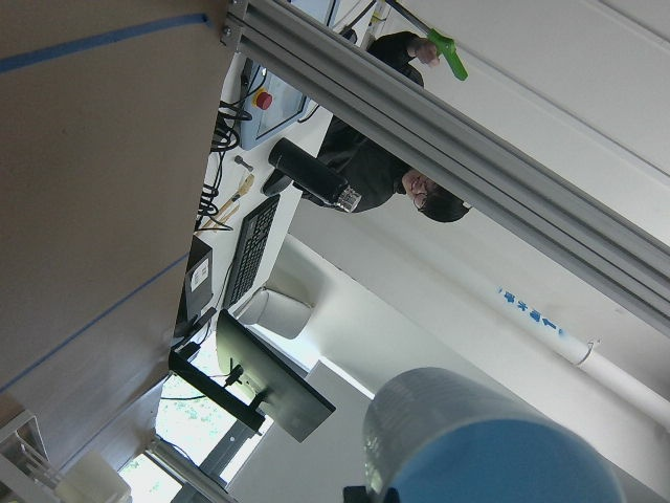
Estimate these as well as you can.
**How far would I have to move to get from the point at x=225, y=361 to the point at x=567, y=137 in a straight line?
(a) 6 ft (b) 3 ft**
(a) 6 ft

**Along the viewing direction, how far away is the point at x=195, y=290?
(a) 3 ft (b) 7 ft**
(a) 3 ft

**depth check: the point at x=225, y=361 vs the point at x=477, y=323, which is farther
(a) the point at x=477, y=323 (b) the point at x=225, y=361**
(a) the point at x=477, y=323

